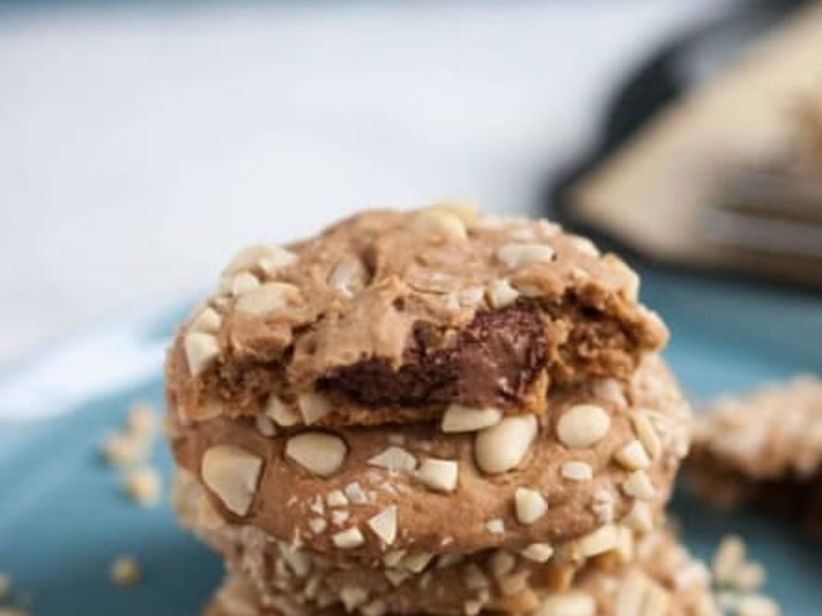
farther one between point (717, 463) and the stack of cookies = point (717, 463)
point (747, 376) depth = 46.8cm
depth at the chocolate filling at (454, 365) = 34.2cm
the nut-topped cookie at (450, 472) depth estimate = 34.4cm
depth at point (493, 598) = 36.1cm
the stack of cookies at (439, 504) to the nut-topped cookie at (450, 472) straight line = 0.5cm
